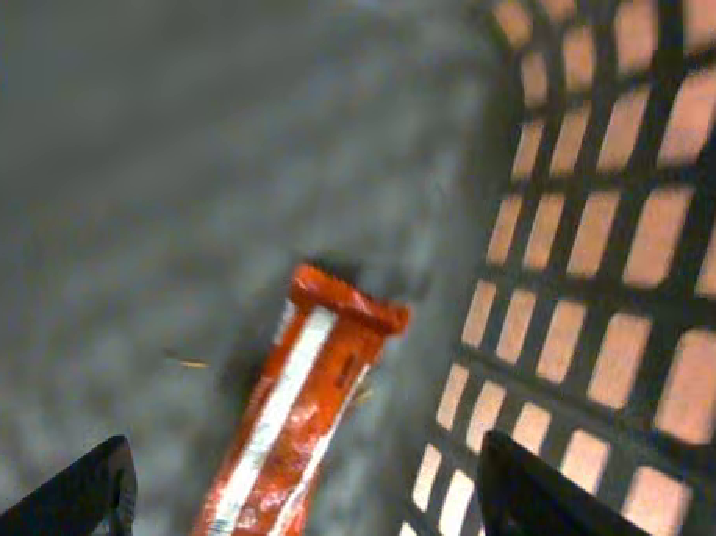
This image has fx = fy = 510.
Q: Is the orange wrapper on the gripper's line, within 1 inch?
A: no
Q: From the tips of the fingers, how far forward along the approach axis is the orange wrapper? Report lengths in inches. Roughly is fine. Number only.
A: 5
